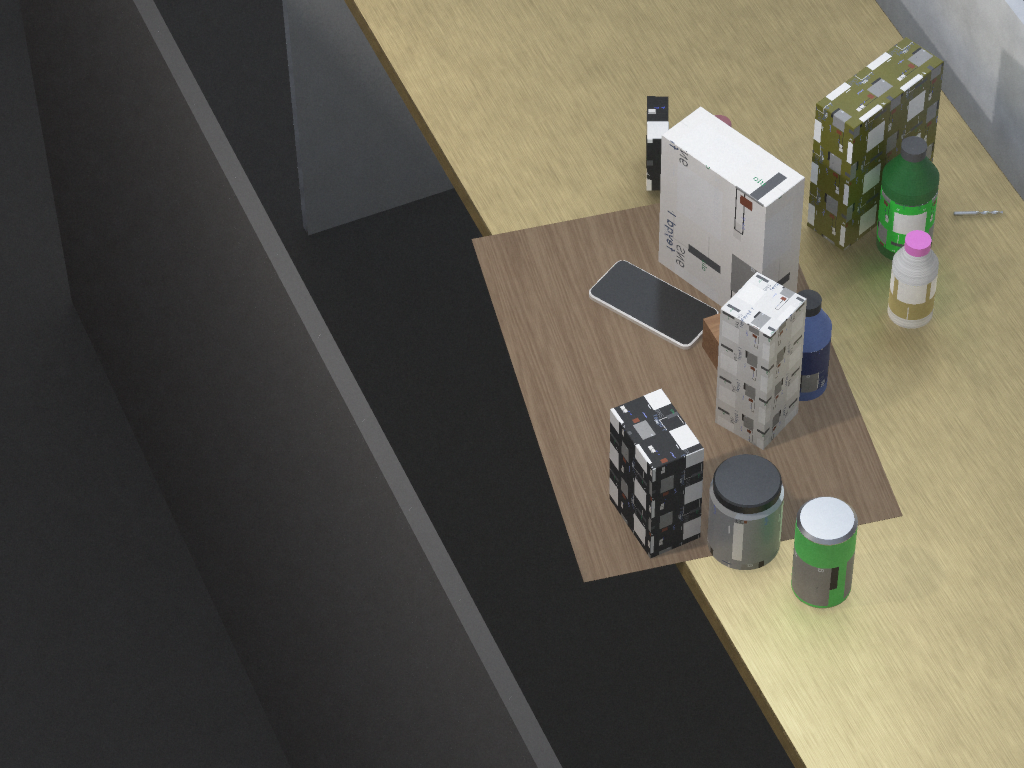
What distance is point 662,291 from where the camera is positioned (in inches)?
155.24

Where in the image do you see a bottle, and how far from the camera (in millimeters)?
(913, 282), 3850 millimeters

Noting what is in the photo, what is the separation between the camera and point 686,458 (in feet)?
11.787

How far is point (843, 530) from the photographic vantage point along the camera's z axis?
3.565 metres

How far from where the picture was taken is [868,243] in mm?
4000

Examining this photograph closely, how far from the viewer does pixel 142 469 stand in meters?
4.671

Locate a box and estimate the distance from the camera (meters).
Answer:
(655, 138), 3.994 meters

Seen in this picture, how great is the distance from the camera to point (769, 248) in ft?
12.493

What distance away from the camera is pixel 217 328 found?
3.808 metres

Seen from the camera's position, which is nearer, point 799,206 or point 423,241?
point 799,206

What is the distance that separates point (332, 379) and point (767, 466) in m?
0.576

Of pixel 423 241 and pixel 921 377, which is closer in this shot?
pixel 921 377

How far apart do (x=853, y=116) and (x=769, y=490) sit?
0.497 meters

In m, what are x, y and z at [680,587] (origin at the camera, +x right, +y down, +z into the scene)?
(0.228, 0.276, 4.523)

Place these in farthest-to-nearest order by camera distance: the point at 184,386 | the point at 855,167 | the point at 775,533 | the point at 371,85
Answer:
the point at 371,85, the point at 184,386, the point at 855,167, the point at 775,533

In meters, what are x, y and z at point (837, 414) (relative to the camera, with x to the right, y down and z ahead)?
(0.373, 0.035, 3.828)

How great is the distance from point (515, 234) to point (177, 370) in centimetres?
47.8

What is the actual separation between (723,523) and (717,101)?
73.1 centimetres

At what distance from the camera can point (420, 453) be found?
15.359ft
